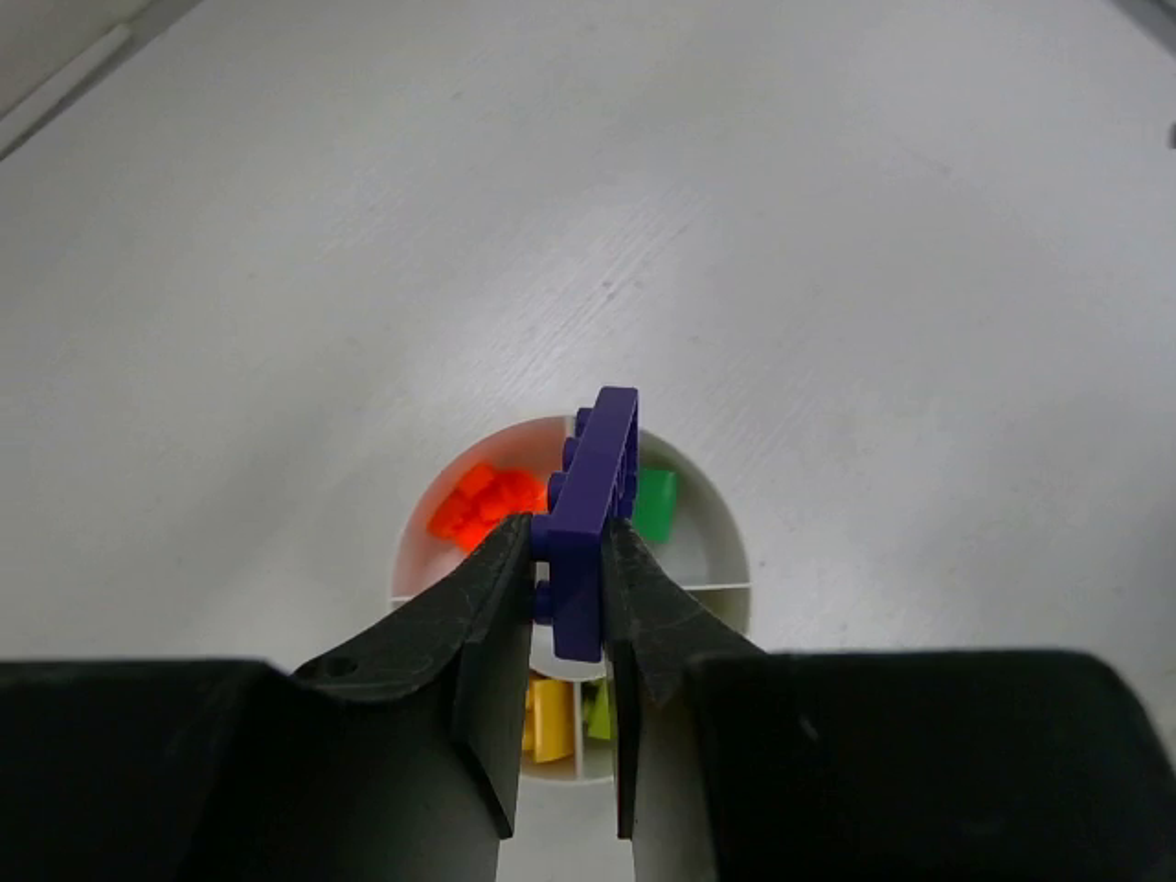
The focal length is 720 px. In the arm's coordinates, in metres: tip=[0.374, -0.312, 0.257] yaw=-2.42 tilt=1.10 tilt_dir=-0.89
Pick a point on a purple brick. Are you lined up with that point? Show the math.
Purple brick: at (592, 533)
Where the gripper would land if lowered straight down: (565, 529)
Gap right in the picture ≈ 0.004 m
Gap up in the picture ≈ -0.003 m
Picture right, in the arm's axes = (cos(yaw), sin(yaw)) = (cos(-2.42), sin(-2.42)) = (-0.751, -0.661)
Picture up, in the arm's axes = (-sin(yaw), cos(yaw)) = (0.661, -0.751)
Move = gap right · picture right + gap up · picture up = 0.004 · (-0.751, -0.661) + (-0.003) · (0.661, -0.751) = (-0.005, 0.000) m
Goal = tip + move = (0.374, -0.312) + (-0.005, 0.000) = (0.369, -0.312) m
Length of the move = √((-0.005)² + 0.000²) = 0.005 m
Lined up (within 0.02 m)? 0.005 < 0.02, so yes
